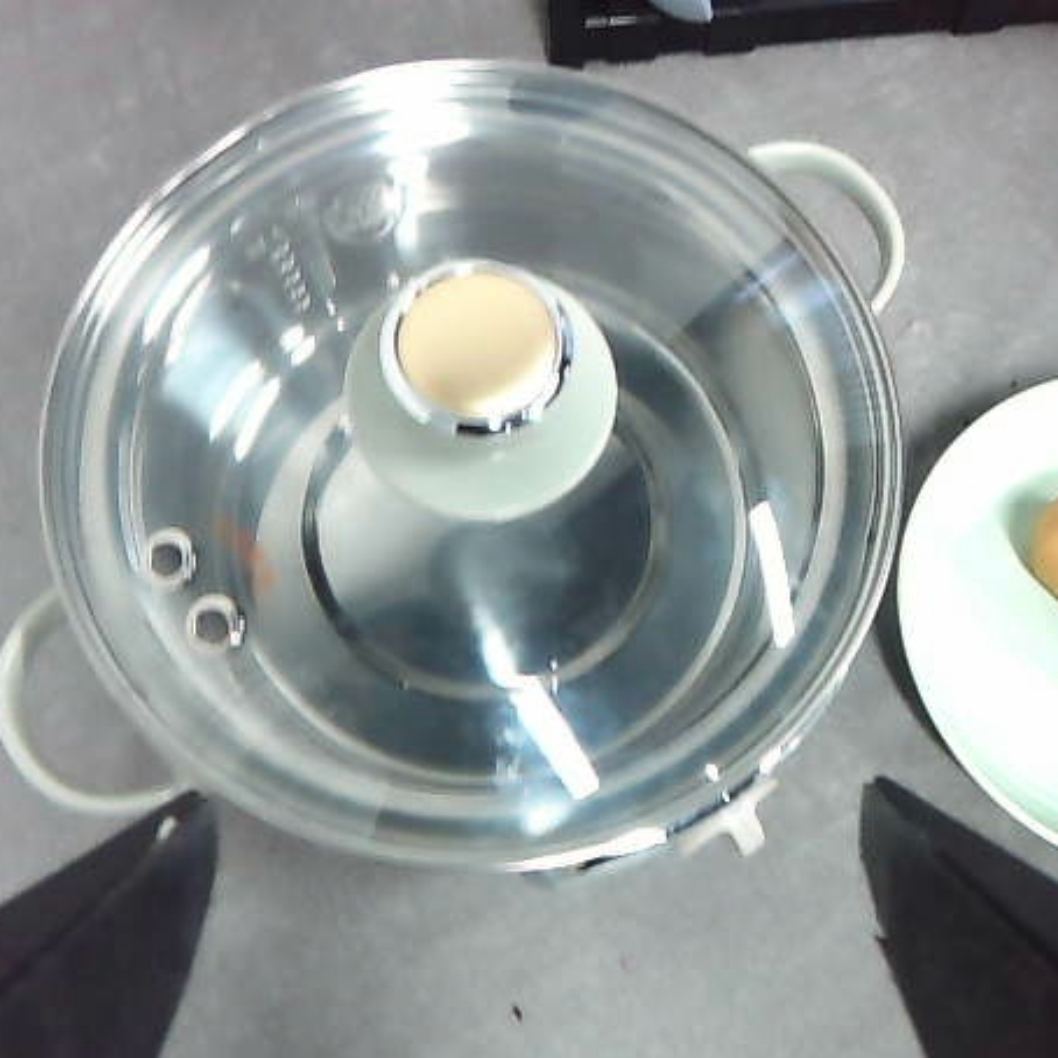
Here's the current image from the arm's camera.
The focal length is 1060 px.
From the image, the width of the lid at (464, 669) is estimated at 24.1 centimeters.
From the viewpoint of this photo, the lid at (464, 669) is 39.6 centimeters away.
